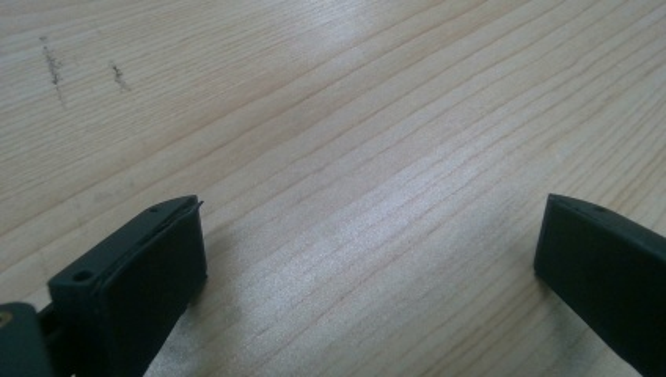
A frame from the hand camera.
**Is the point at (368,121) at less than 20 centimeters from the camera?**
yes

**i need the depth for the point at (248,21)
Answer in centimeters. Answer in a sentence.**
From the look of it, the point at (248,21) is 14.2 centimeters from the camera.

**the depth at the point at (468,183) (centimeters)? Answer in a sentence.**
From the viewpoint of this photo, the point at (468,183) is 10.9 centimeters away.

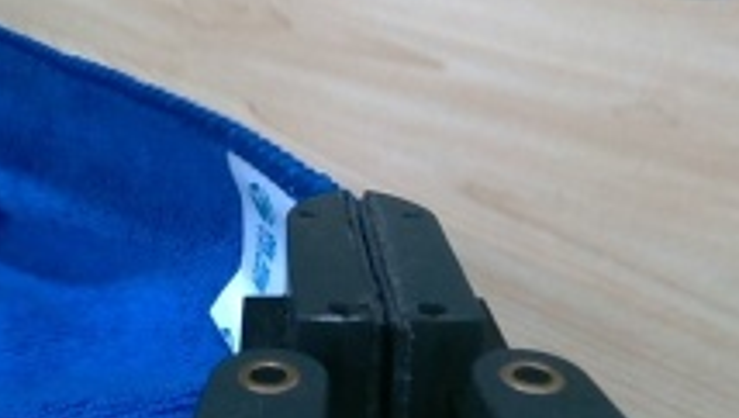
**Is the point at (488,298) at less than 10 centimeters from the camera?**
no

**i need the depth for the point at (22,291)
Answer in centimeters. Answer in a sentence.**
From the look of it, the point at (22,291) is 22.4 centimeters from the camera.

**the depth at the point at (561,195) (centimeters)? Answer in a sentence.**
From the viewpoint of this photo, the point at (561,195) is 24.2 centimeters away.

